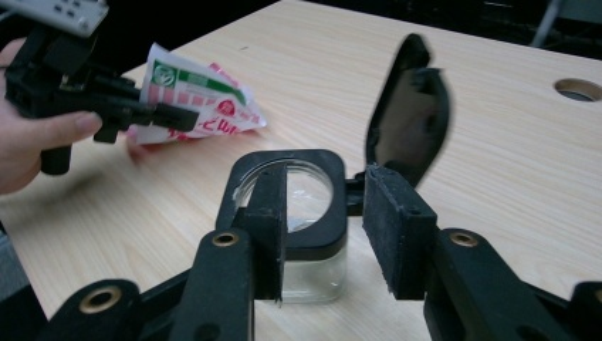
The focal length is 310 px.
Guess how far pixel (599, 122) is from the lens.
31.5 cm
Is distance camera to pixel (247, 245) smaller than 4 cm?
No
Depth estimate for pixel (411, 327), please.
20.1 cm
